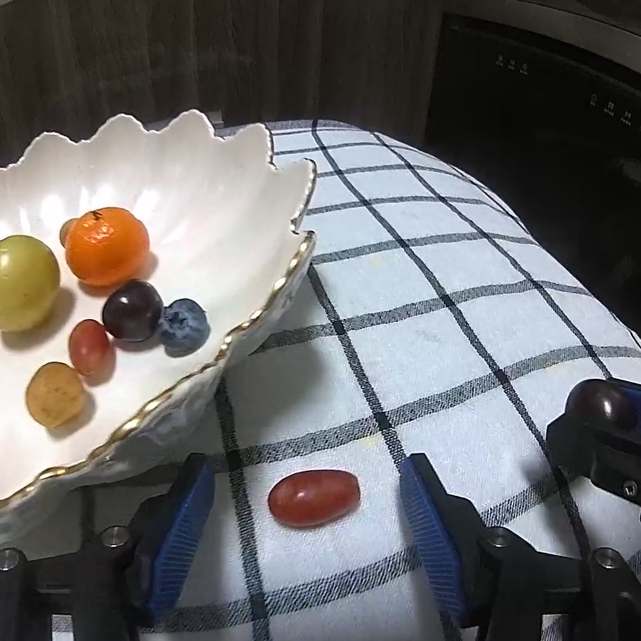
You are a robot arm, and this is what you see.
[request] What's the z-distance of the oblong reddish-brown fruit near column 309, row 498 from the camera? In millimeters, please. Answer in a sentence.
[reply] Seen from the camera, the oblong reddish-brown fruit near column 309, row 498 lies at a depth of 116 mm.
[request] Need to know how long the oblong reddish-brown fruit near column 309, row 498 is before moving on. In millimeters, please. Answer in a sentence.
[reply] At full length, the oblong reddish-brown fruit near column 309, row 498 measures close to 29 mm.
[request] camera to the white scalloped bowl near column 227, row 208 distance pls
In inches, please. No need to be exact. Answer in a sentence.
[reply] The range from the camera to the white scalloped bowl near column 227, row 208 is 8 in.
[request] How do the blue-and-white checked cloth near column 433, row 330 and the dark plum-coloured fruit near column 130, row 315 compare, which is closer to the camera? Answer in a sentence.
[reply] Looking at the blue-and-white checked cloth near column 433, row 330 and the dark plum-coloured fruit near column 130, row 315, the camera sits closer to the dark plum-coloured fruit.
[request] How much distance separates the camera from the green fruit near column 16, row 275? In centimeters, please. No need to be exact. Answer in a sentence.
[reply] The distance between the lens and the green fruit near column 16, row 275 is 14 cm.
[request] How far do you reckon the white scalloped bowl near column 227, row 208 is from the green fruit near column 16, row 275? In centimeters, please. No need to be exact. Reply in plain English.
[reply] Straight-line distance, the white scalloped bowl near column 227, row 208 to the green fruit near column 16, row 275: 11 cm.
